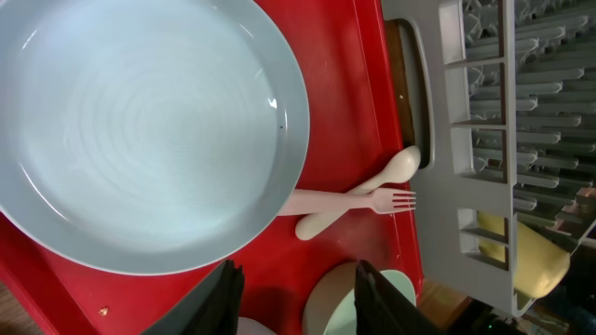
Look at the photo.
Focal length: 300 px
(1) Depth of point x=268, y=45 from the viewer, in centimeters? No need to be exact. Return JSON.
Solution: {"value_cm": 21}
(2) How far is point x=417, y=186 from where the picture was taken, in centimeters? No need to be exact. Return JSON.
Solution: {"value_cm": 33}
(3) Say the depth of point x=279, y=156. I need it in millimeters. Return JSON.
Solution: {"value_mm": 228}
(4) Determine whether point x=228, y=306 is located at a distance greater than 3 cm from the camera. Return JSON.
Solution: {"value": true}
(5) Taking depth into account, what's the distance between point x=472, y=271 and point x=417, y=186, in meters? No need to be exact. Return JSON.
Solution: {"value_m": 0.10}
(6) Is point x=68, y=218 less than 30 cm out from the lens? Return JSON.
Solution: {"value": true}
